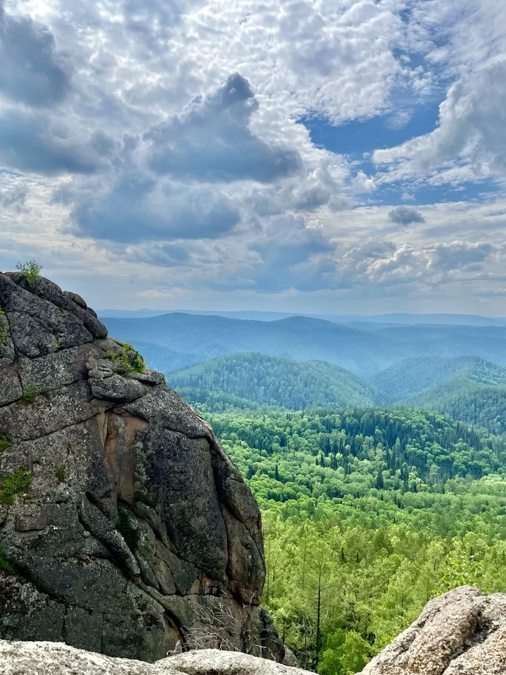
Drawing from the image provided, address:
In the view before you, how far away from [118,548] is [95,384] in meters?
7.45

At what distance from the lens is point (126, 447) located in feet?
68.9

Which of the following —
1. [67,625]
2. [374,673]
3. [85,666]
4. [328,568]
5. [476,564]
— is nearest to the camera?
[85,666]

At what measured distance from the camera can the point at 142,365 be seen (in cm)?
2403

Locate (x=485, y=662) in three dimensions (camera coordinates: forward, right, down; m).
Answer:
(6.25, 3.33, 4.67)

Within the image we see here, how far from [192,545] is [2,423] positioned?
34.6 ft

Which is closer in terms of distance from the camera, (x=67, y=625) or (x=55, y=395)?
(x=67, y=625)

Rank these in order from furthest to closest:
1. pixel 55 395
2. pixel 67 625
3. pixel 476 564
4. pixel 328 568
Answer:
pixel 328 568 > pixel 476 564 > pixel 55 395 > pixel 67 625

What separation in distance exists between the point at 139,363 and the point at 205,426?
16.5 ft

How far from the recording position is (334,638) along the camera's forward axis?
1556 inches

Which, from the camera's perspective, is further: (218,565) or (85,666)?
(218,565)

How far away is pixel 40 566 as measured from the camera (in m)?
17.1

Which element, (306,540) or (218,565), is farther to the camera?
(306,540)

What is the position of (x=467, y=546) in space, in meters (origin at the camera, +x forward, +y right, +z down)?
(55.18, 27.17, 26.53)

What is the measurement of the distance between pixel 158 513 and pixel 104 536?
2.90m

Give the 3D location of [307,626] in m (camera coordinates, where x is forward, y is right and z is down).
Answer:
(43.56, 5.45, 29.00)

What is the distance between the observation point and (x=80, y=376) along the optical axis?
69.9ft

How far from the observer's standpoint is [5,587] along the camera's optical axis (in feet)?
53.2

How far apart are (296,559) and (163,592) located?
31.0m

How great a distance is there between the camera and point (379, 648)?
110ft

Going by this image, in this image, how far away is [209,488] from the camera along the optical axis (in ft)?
73.9

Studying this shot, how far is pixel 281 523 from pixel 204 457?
53.9 m

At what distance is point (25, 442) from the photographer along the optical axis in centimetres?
1890
